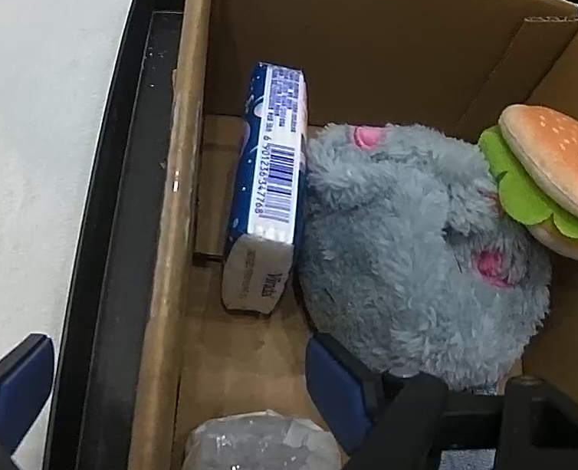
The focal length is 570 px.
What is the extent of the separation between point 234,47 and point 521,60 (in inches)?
4.63

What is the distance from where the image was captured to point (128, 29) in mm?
235

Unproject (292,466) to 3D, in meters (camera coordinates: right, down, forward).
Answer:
(0.003, 0.062, 0.146)

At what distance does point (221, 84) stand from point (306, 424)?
13.7 centimetres

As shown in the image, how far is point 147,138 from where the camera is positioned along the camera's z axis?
242mm

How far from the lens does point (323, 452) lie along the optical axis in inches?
5.95

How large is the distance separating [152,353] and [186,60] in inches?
2.98

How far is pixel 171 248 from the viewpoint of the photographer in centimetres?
11.8

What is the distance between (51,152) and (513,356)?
0.669 ft

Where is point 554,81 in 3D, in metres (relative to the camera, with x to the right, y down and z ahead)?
(0.112, -0.060, 0.212)

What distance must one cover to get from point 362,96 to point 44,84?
149mm

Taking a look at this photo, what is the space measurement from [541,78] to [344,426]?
0.580ft

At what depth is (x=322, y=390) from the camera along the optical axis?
132mm

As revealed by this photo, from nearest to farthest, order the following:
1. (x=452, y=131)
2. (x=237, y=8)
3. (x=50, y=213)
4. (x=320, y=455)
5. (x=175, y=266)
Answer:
(x=175, y=266) < (x=320, y=455) < (x=237, y=8) < (x=50, y=213) < (x=452, y=131)

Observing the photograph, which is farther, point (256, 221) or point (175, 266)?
point (256, 221)

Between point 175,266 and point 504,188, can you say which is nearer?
point 175,266

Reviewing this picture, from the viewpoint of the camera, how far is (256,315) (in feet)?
0.691

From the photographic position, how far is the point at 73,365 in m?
0.181

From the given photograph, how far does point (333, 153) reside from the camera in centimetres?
18.0

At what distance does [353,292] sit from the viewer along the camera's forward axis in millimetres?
174

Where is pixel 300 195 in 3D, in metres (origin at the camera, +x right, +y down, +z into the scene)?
(0.004, -0.012, 0.172)

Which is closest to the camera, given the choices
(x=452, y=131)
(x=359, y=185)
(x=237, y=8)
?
(x=359, y=185)
